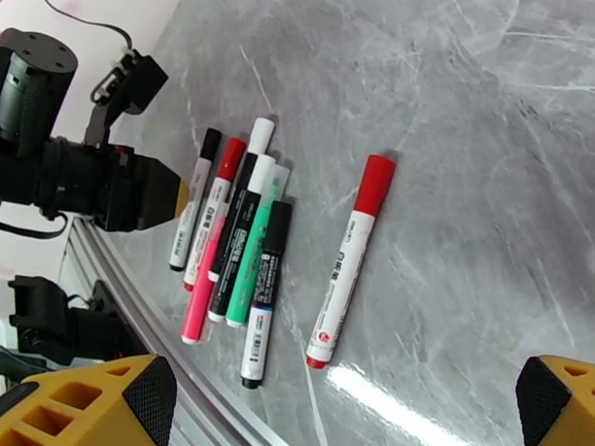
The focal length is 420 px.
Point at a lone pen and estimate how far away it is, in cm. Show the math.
Location: (341, 274)
Edges: (316, 368), (383, 155)
Size in pixels = √((383 − 316)² + (368 − 155)²) = 223 px
Real size ≈ 14.6 cm
Depth = focal length × real size ÷ size in pixels = 420 × 14.6 ÷ 223 = 27.5 cm
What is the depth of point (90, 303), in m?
0.461
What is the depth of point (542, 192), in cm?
21.2
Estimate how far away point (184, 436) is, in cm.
31.7
